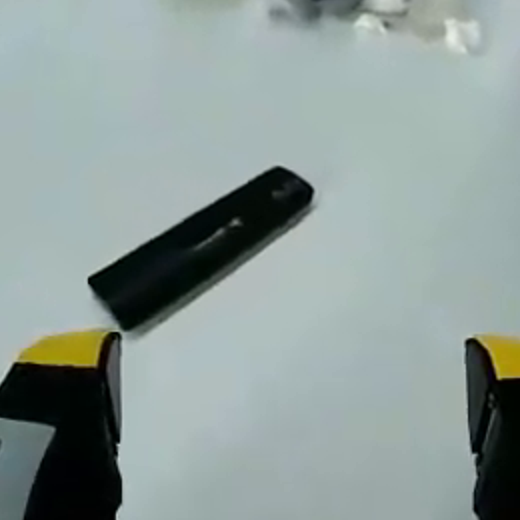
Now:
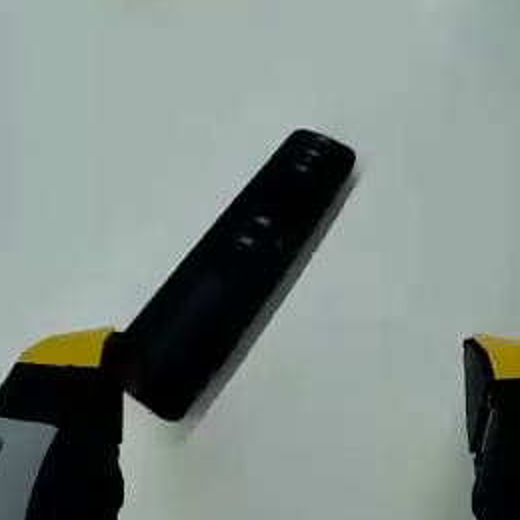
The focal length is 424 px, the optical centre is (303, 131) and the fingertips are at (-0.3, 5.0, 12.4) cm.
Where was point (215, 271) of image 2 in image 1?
[185, 245]
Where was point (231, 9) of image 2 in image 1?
[257, 73]
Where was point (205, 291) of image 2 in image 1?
[171, 259]
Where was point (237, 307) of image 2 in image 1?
[192, 273]
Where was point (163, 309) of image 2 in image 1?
[136, 263]
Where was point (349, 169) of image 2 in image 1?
[307, 201]
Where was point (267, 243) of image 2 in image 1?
[229, 236]
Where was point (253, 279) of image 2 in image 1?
[209, 258]
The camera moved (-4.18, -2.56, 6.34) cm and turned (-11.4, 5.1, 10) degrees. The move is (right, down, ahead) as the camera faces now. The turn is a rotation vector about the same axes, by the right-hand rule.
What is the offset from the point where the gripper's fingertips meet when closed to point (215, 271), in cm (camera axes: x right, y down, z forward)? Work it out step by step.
In image 1: (185, 245)
Lens distortion: small
Without the rotation = (185, 245) rotated by (11.4, -5.1, -10) degrees = (163, 182)
Shift in y = 182 − 271 = -89 px
Pixels from centre = 182 − 131 = 51 px
Depth = (focal length × move down − pixels from centre × move ahead) / shift = (424 × (-2.56) − 51 × 6.34) / (-89) = (-1085.44 − 323.34) / (-89) = -1408.78 / (-89) = 15.8 cm
Right of the camera ≈ -3.5 cm
Down from the camera ≈ 5.5 cm
Offset = (right, down, depth) − fingertips = (-3.5, 5.5, 15.8) − (-0.3, 5.0, 12.4) = (-3.2, 0.5, 3.4) cm
Is that point where the fingertips would close? no
